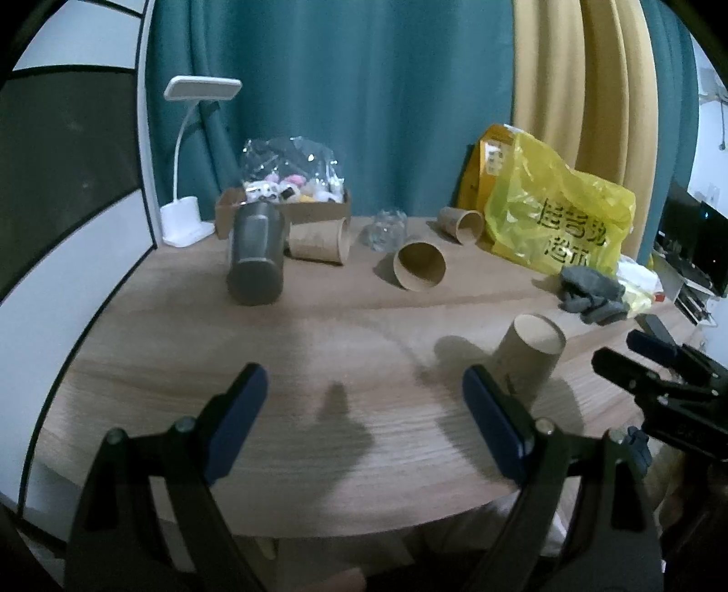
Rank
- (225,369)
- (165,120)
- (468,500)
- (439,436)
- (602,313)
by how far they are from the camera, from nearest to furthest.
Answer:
(468,500), (439,436), (225,369), (602,313), (165,120)

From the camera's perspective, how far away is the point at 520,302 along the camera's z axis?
37.4 centimetres

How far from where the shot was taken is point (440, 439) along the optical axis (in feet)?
0.661

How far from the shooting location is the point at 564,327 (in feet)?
1.076

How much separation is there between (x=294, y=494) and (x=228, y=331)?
19.4 cm

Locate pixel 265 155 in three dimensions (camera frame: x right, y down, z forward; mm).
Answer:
(-188, -272, 469)

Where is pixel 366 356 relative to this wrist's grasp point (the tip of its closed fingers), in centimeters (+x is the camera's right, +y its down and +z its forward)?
(0.4, 2.6, 14.6)

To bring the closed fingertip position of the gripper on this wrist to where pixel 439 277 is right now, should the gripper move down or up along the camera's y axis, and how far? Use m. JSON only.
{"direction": "up", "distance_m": 0.061}

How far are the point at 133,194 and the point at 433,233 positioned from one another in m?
0.608

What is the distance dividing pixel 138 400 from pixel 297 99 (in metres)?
0.561

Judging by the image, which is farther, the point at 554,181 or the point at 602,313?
the point at 554,181

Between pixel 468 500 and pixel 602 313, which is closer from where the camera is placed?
pixel 468 500

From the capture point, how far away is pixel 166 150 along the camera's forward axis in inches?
16.79

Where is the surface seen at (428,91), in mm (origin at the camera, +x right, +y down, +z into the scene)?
(140, -434, 468)

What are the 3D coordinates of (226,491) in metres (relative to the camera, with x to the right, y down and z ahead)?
(-0.099, 0.141, 0.147)

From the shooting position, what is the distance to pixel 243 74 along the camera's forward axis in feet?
1.265

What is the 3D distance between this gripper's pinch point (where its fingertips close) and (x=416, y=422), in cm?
12.0

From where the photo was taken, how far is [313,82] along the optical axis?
16.98 inches

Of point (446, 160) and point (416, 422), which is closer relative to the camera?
point (416, 422)

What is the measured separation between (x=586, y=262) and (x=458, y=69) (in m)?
0.482

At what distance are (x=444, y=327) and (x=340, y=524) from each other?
242mm

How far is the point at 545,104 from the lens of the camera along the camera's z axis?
480 millimetres

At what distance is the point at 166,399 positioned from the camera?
0.200 m

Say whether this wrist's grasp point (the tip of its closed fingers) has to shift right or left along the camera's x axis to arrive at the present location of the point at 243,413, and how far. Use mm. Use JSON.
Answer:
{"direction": "left", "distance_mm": 42}

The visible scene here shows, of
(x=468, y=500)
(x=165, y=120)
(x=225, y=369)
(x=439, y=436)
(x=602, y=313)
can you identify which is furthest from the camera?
(x=165, y=120)

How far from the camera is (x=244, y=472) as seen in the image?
0.163m

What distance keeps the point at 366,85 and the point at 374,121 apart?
0.281 ft
